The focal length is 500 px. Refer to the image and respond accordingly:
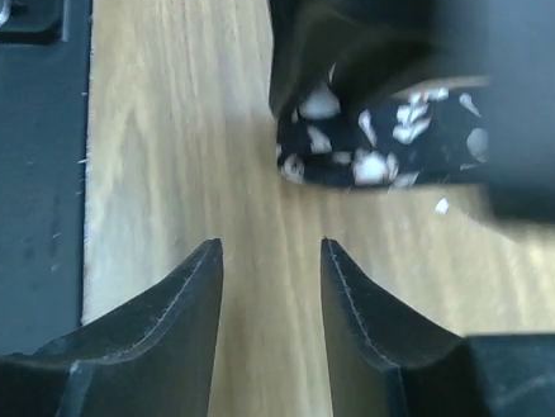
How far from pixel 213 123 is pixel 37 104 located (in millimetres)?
70

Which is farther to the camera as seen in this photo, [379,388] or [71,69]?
[71,69]

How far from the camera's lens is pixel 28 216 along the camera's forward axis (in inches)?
7.26

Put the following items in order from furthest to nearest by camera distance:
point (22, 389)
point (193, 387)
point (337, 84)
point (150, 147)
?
1. point (150, 147)
2. point (337, 84)
3. point (193, 387)
4. point (22, 389)

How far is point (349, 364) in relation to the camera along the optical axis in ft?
0.274

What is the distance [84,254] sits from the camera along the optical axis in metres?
0.184

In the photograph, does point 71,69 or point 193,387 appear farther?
point 71,69

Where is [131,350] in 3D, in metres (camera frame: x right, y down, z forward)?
(-0.021, 0.021, 0.074)

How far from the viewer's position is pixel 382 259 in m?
0.203

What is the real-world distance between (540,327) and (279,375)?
0.112 m

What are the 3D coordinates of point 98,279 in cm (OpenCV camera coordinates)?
(-6.5, 2.5, 18.2)

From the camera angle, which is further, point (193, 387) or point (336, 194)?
point (336, 194)

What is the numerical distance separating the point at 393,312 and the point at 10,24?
196 mm

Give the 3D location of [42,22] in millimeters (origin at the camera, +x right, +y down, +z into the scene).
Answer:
(-98, -78, 205)

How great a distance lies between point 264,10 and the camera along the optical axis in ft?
0.760

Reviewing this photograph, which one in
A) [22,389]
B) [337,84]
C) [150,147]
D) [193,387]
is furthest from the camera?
[150,147]

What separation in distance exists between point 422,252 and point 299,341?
64 mm

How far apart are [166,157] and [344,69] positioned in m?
0.078

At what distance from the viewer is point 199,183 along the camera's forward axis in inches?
7.87

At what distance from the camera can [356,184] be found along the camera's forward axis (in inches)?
8.09

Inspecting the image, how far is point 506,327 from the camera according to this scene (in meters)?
0.203

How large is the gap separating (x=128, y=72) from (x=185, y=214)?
0.067 metres

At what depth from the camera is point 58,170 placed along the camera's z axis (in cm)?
19.2
